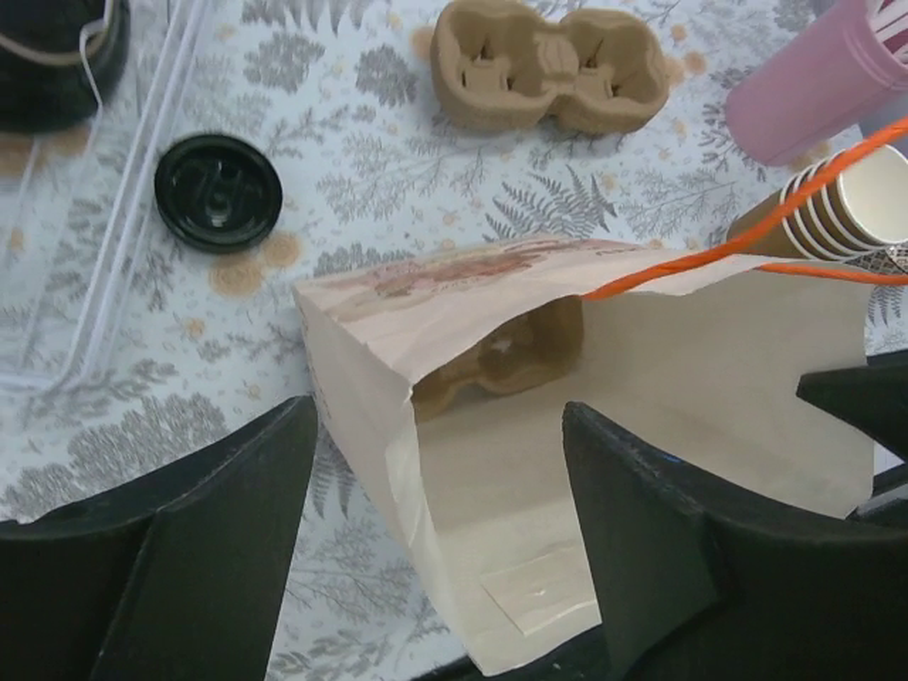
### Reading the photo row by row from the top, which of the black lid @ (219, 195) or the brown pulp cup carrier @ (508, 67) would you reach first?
The brown pulp cup carrier

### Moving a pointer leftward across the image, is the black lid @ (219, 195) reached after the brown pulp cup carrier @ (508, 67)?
Yes

